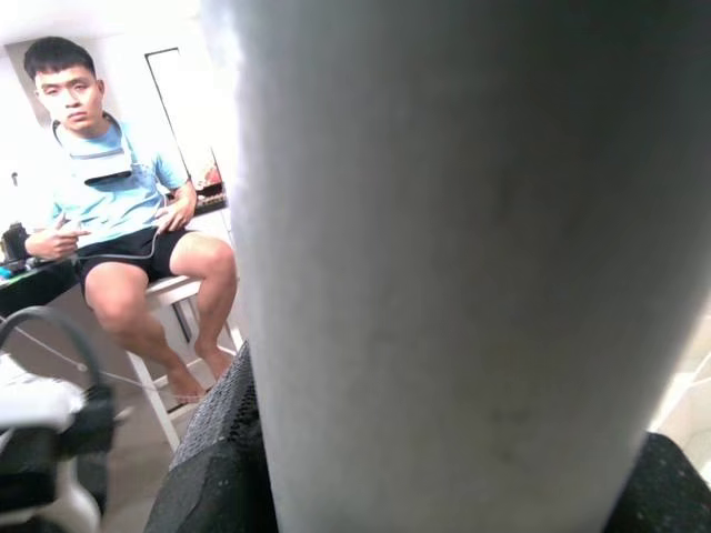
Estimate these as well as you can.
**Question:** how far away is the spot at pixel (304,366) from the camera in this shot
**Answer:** 2.2 inches.

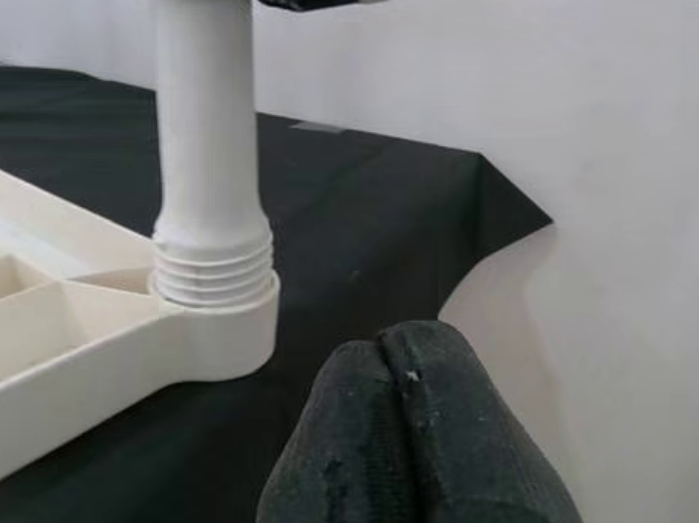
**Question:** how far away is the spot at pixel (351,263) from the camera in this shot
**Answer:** 16.5 inches.

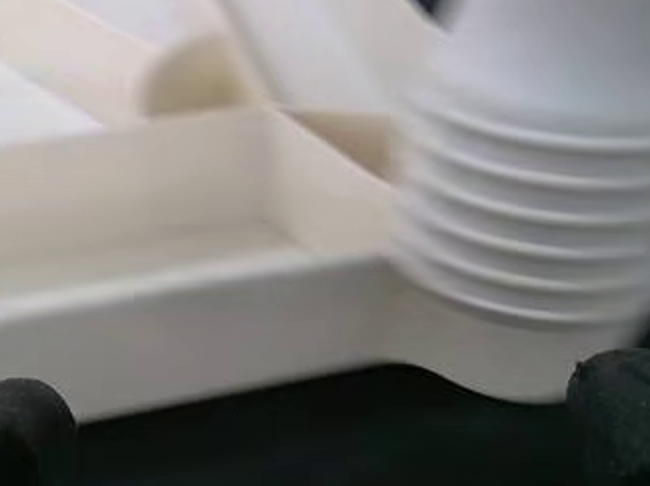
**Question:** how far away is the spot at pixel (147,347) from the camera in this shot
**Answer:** 6.0 inches.

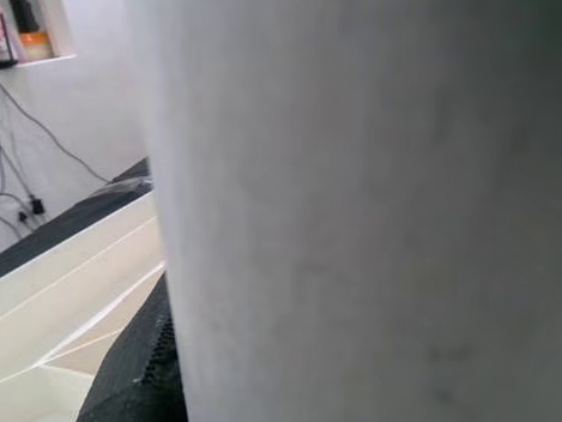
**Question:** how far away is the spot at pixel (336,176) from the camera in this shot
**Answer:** 1.8 inches.

